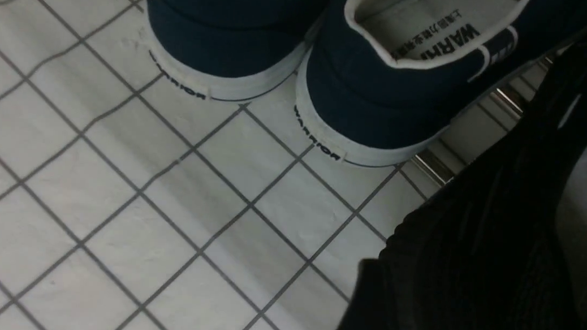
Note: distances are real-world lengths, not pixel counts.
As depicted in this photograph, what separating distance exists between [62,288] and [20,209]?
0.050 metres

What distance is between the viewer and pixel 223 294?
0.272 m

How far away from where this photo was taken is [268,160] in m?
0.298

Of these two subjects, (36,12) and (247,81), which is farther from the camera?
(36,12)

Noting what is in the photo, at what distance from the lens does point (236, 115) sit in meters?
0.304

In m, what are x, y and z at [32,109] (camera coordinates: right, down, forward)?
(-0.151, -0.032, 0.292)

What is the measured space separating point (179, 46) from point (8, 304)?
0.545 feet

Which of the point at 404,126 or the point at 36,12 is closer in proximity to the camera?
the point at 404,126

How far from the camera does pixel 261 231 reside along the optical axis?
0.931 ft

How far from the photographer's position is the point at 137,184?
0.285 m

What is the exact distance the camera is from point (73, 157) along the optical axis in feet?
0.938

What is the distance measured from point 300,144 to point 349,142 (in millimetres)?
86

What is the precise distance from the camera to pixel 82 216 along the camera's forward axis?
0.907 feet

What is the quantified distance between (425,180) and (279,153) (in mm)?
93

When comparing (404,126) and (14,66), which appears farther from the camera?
(14,66)

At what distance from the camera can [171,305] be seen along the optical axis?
0.267m

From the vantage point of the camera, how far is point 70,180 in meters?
0.282

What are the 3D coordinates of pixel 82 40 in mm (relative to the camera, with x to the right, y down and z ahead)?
(-129, -76, 308)

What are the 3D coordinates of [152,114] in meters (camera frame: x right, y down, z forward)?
(-0.084, -0.030, 0.297)

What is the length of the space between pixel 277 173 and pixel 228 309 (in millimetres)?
83

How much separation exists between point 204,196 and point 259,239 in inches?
1.60
